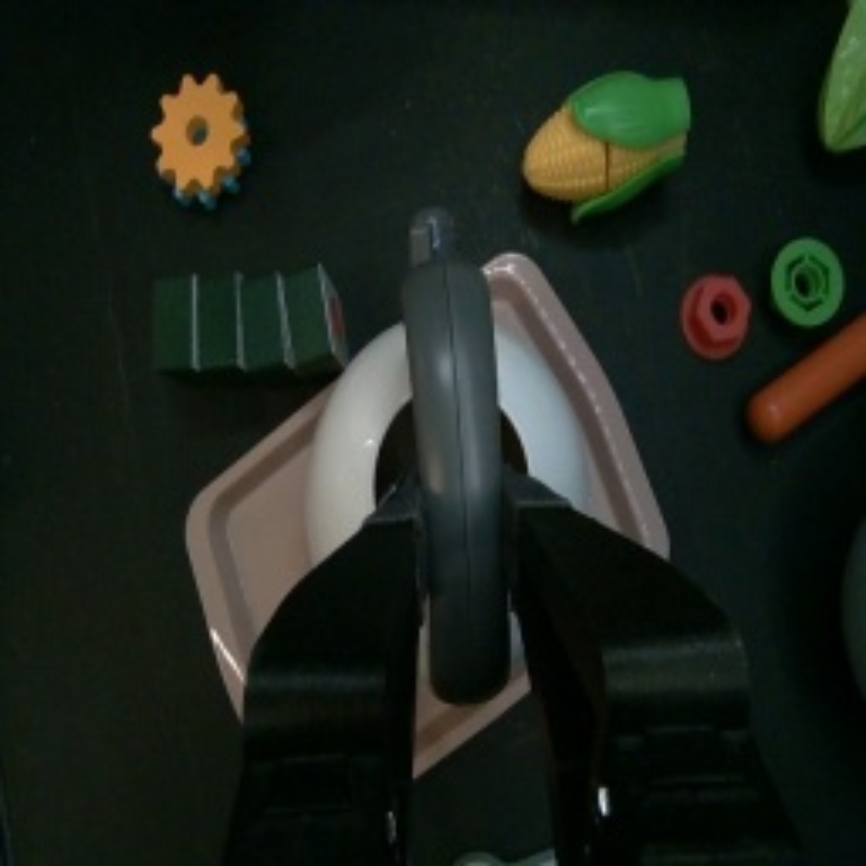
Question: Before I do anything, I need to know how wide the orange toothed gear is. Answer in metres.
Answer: 0.058

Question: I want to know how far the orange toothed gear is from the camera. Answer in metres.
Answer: 0.313

